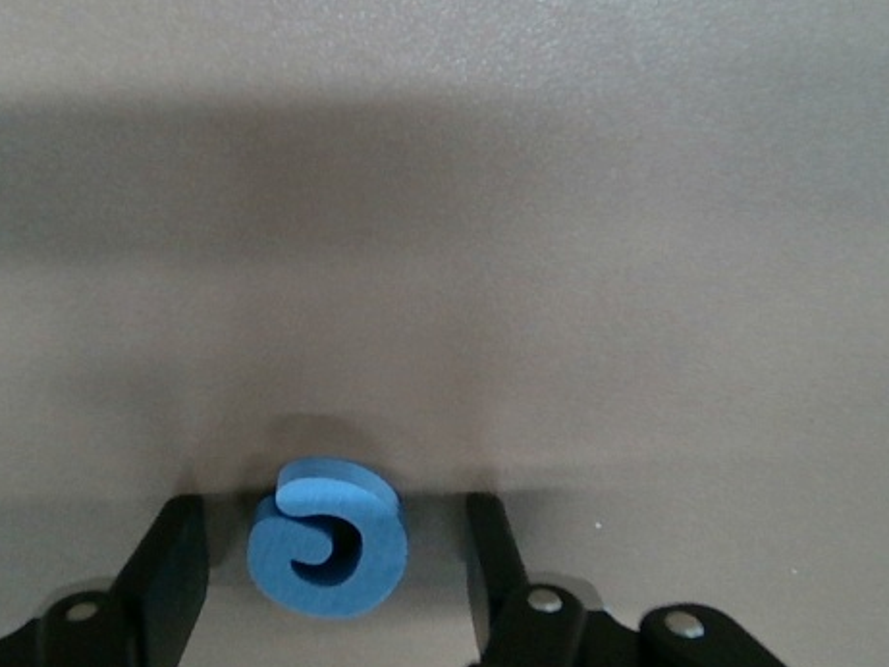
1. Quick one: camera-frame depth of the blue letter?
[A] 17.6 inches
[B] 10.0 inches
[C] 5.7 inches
C
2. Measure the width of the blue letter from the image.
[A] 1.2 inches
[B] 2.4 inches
A
